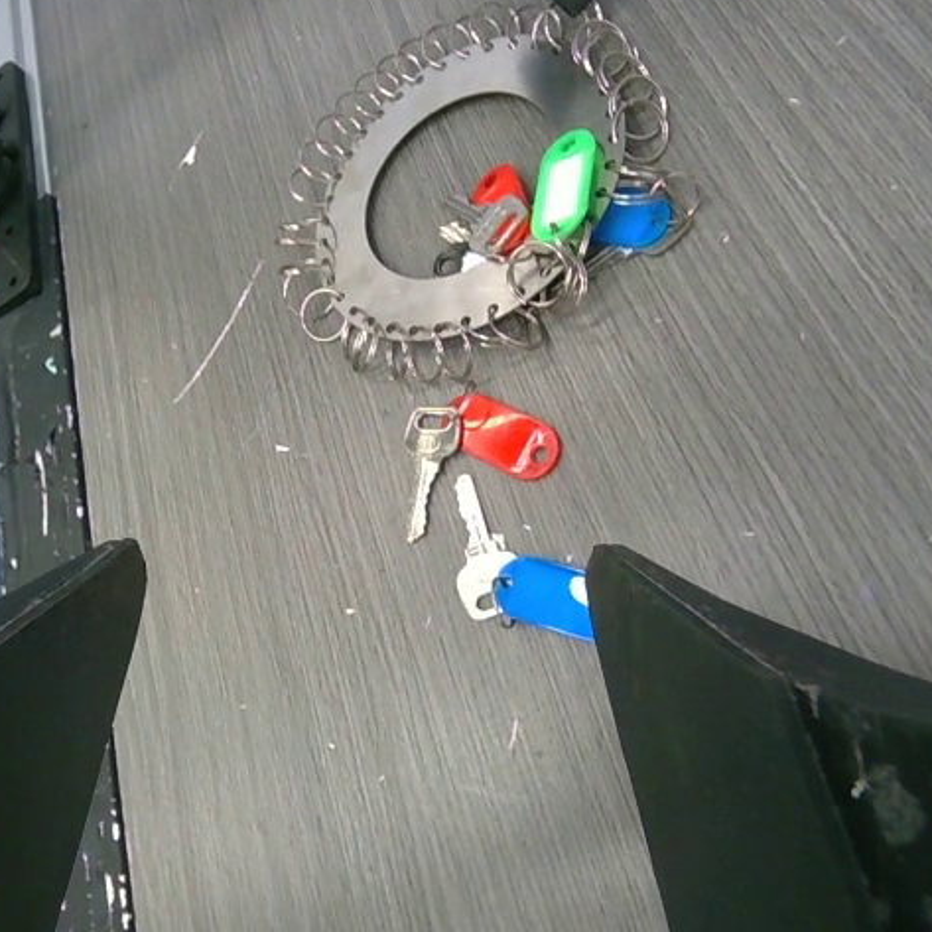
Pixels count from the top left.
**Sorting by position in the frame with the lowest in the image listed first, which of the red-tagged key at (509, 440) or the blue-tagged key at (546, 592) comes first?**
the blue-tagged key

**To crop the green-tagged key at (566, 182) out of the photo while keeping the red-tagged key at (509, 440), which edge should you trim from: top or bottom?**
top

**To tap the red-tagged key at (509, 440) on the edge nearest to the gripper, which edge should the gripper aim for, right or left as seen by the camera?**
left

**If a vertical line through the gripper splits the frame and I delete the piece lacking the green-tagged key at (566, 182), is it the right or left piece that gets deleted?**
left

